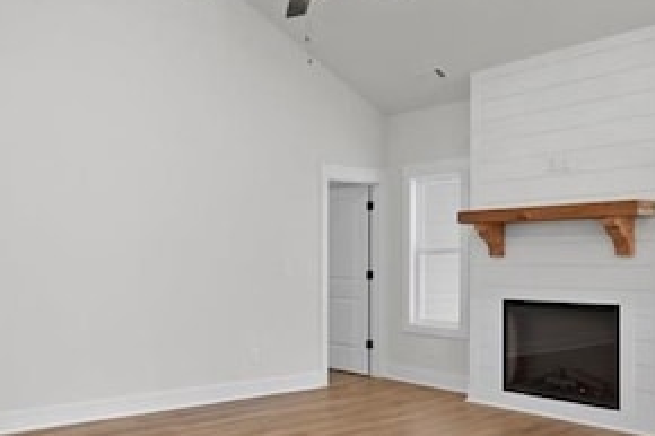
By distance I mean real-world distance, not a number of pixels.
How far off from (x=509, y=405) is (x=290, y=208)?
2.51m

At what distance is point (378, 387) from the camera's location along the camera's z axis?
6.63 metres

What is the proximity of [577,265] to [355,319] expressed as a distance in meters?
2.61

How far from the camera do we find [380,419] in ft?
17.4

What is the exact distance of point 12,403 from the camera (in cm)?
446

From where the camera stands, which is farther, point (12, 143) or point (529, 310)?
point (529, 310)

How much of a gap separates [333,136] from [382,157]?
0.73 meters

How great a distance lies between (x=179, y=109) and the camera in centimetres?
565

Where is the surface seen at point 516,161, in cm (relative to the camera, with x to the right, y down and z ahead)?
(148, -44, 594)

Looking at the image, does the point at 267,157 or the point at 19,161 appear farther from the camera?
the point at 267,157

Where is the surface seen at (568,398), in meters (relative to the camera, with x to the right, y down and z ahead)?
(1.81, 1.41, 5.57)

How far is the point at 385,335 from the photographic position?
23.8 feet

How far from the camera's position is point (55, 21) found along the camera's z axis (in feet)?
16.0

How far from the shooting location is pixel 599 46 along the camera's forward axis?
5.49 m

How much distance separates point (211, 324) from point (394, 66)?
9.39 ft

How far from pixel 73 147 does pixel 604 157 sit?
3894 millimetres

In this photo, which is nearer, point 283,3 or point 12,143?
point 12,143

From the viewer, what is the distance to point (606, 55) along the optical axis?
546 cm

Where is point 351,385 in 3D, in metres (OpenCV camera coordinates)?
(0.20, 1.64, 6.72)

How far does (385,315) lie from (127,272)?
3.04 metres

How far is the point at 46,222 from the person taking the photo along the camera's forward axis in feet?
15.5
